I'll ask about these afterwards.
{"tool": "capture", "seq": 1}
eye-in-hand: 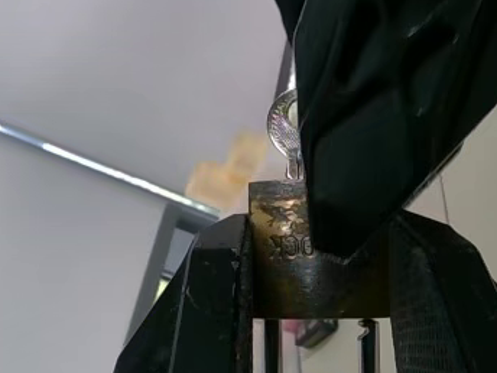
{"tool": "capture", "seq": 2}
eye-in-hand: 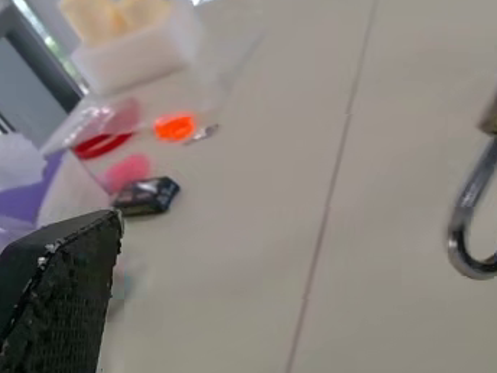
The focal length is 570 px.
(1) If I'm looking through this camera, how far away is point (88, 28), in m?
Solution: 0.606
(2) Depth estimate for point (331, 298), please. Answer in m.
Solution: 0.277
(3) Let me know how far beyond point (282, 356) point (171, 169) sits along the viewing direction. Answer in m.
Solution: 0.180
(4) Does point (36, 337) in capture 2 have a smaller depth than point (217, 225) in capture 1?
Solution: Yes
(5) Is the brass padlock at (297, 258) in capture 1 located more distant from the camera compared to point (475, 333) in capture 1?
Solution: Yes
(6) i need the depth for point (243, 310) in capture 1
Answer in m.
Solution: 0.074
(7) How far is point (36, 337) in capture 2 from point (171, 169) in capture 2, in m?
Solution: 0.380
